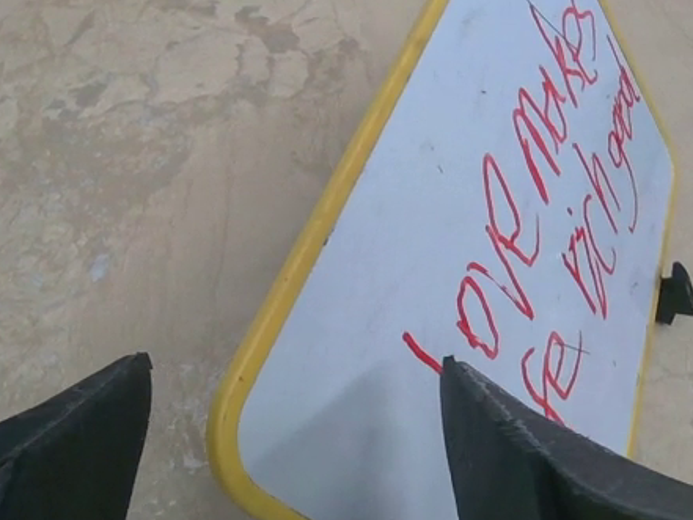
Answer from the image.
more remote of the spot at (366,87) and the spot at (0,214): The spot at (366,87)
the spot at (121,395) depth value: 5 inches
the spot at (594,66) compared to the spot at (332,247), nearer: The spot at (332,247)
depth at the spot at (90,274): 12 inches
